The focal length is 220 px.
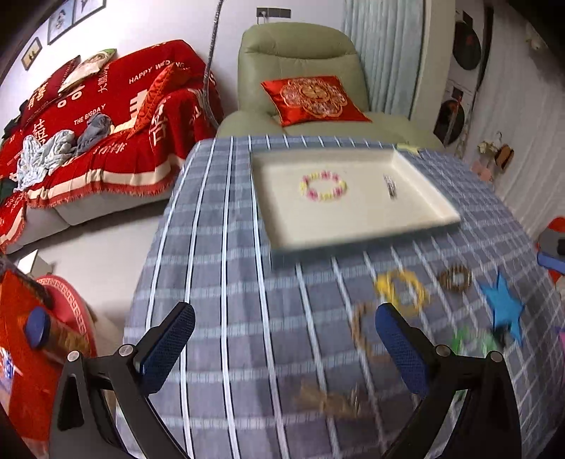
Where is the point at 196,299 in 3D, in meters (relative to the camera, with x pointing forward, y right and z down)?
(0.198, -0.087, 0.057)

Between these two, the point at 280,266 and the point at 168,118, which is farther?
the point at 168,118

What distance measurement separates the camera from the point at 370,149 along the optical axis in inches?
14.47

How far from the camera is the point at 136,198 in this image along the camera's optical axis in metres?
0.858

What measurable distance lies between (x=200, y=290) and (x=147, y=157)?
32.08 inches

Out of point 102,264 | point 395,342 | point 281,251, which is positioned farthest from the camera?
point 102,264

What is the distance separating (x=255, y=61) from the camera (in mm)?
881

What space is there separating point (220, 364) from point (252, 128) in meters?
0.687

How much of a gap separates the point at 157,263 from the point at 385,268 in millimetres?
257

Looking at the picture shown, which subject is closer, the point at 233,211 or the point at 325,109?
the point at 233,211

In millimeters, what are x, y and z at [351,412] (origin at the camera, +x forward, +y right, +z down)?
(129, 53, 137)

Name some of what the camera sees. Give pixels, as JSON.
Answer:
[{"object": "tray", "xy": [353, 235]}, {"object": "yellow bracelet", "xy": [403, 291]}]

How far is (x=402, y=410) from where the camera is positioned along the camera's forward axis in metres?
0.124

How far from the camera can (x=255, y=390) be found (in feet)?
0.472

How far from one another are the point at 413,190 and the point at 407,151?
210 mm

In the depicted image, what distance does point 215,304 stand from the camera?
196 mm

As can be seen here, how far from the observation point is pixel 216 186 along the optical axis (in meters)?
0.314

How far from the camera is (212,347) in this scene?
167 mm
